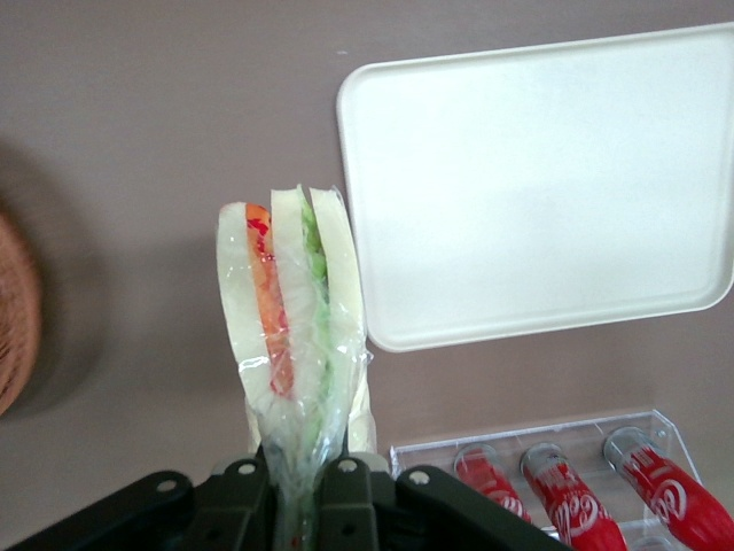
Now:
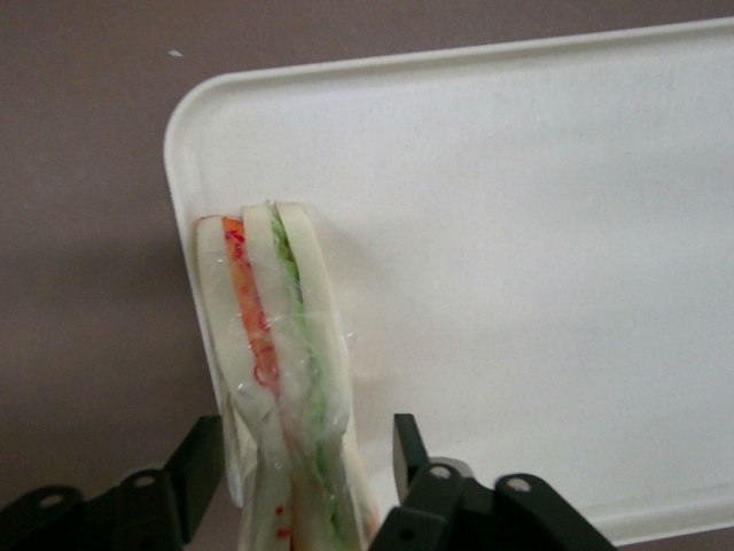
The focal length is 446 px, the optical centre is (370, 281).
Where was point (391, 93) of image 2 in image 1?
[446, 77]
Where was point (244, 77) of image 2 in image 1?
[374, 70]
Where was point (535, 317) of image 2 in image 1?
[518, 197]
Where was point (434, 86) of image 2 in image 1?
[467, 74]
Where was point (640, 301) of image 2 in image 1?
[575, 189]
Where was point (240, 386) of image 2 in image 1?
moved
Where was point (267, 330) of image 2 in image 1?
moved
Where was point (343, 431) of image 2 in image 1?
moved
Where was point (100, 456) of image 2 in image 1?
hidden
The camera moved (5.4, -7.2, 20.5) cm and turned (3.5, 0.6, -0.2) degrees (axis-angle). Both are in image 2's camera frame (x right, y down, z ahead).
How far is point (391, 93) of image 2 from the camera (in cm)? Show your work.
Match in image 1: (446, 77)
Lens distortion: small
With the camera's turn undone = (446, 77) rotated by (-3.5, -0.6, 0.2) degrees = (440, 110)
Parallax in x = 440 - 391 = 49 px
Pixels from centre = 440 - 370 = 70 px
Depth = (focal length * move right - pixels from centre * move ahead) / parallax = (446 * 5.4 - 70 * 20.5) / 49 = (2408.4 - 1435) / 49 = 973.4 / 49 = 19.9 cm
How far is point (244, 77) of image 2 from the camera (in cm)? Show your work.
Match in image 1: (374, 70)
Lens distortion: small
With the camera's turn undone = (374, 70) rotated by (-3.5, -0.6, 0.2) degrees = (370, 102)
Parallax in x = 370 - 244 = 126 px
Pixels from centre = 370 - 370 = 0 px
Depth = (focal length * move right - pixels from centre * move ahead) / parallax = (446 * 5.4 - 0 * 20.5) / 126 = (2408.4 - 0) / 126 = 2408.4 / 126 = 19.1 cm
